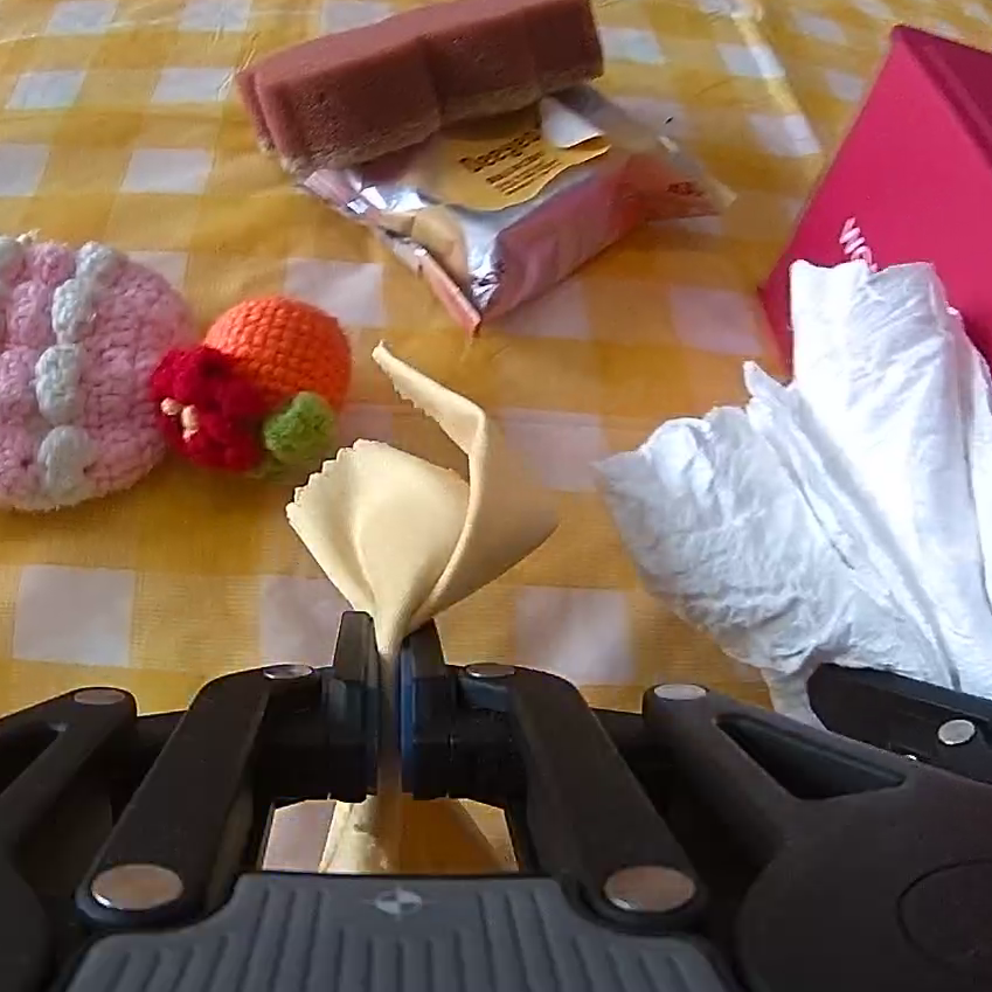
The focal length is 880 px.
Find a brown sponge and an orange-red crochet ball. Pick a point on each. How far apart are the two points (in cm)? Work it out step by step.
Brown sponge: pixel (349, 96), depth ~ 25.9 cm
Orange-red crochet ball: pixel (285, 345), depth ~ 22.0 cm
Gap across the image ~ 8.4 cm
Depth gap = 25.9 - 22.0 = 3.9 cm
Straight-line distance = sqrt(gap across the image**2 + depth gap**2) = sqrt(8.4**2 + 3.9**2) = 9.3 cm
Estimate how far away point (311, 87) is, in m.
0.26
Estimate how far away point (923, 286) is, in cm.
17.5
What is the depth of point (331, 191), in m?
0.29
